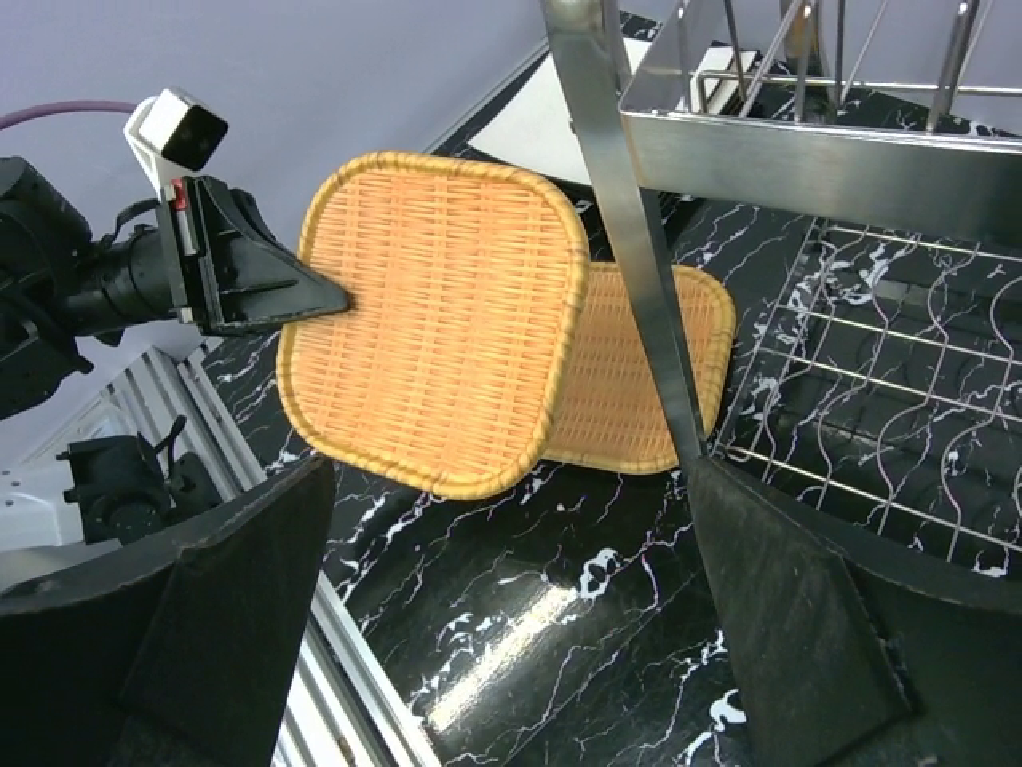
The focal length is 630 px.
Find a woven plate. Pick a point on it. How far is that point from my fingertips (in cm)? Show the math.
Where the fingertips would meet: at (509, 472), depth ≈ 14.9 cm
Woven plate: at (427, 387), depth ≈ 39.7 cm
Ahead = object depth − fingertip depth = 39.7 − 14.9 = 24.8 cm
Right of the fingertips ≈ -5.5 cm
Down from the fingertips ≈ -2.1 cm
Total distance = √(ahead² + right² + down²) = √(24.8² + (-5.5)² + (-2.1)²) = 25.5 cm
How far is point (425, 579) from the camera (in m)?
0.533
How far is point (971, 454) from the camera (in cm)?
43.4
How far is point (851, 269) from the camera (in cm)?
53.0
